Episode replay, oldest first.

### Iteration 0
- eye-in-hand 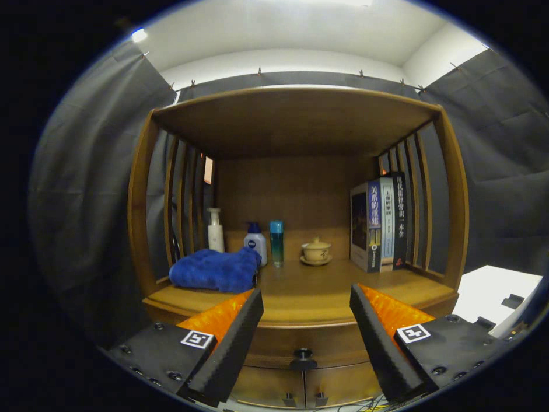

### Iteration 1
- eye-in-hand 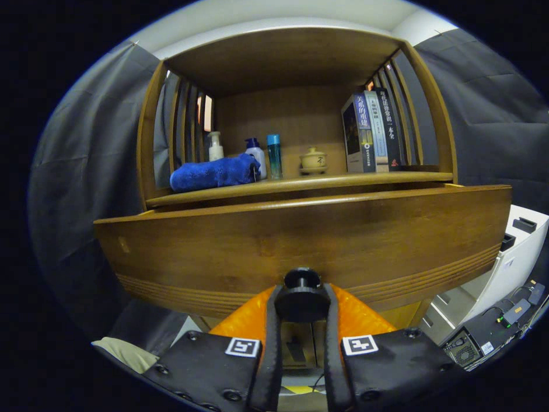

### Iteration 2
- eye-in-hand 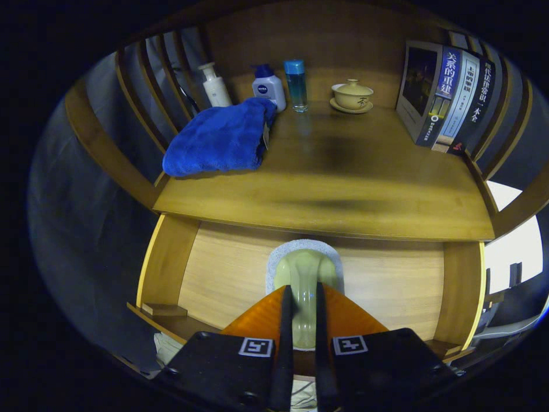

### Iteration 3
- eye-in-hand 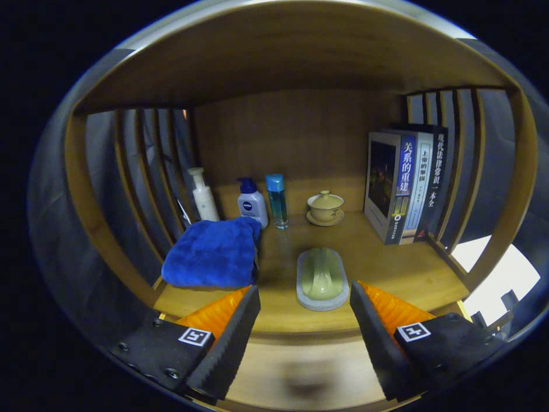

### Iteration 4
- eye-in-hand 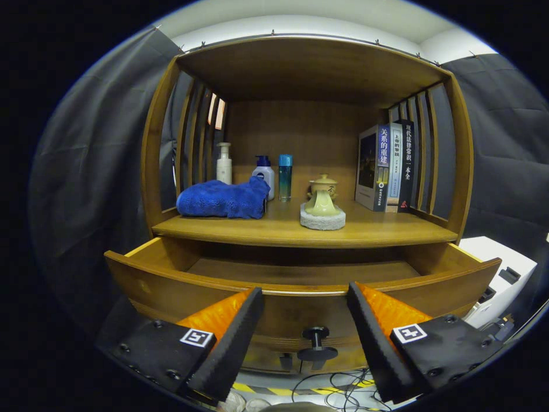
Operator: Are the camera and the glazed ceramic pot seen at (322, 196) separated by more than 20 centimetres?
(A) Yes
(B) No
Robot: A
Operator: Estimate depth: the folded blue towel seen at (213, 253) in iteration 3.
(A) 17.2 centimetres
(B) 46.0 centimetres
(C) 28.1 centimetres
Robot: C
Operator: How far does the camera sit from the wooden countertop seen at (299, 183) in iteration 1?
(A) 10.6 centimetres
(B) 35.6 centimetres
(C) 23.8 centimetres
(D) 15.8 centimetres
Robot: C
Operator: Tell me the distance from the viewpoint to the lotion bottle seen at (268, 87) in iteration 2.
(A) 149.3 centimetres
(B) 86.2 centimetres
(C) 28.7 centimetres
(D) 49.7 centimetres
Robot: C
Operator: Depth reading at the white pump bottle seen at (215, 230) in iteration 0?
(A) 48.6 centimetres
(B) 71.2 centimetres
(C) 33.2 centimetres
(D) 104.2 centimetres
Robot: A
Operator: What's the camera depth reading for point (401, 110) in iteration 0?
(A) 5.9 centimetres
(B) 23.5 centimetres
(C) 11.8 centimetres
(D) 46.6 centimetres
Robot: B
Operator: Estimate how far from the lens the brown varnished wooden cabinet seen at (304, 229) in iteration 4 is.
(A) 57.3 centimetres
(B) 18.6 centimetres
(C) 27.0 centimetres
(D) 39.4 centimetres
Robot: C
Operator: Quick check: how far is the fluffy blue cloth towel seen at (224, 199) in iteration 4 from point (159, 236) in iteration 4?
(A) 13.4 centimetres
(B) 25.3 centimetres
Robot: A
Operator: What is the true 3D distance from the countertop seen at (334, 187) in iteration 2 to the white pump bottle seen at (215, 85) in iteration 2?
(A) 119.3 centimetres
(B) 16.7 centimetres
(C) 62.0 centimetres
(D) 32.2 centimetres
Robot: D
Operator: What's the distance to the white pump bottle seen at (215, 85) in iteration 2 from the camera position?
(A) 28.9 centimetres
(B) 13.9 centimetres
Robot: A
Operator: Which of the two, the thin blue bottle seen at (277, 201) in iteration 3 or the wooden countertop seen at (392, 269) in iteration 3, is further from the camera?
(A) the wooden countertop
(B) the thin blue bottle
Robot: B
